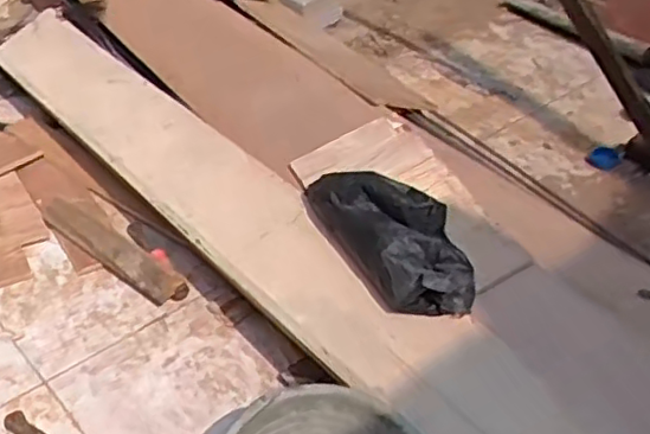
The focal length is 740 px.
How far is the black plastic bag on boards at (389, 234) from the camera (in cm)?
115.1
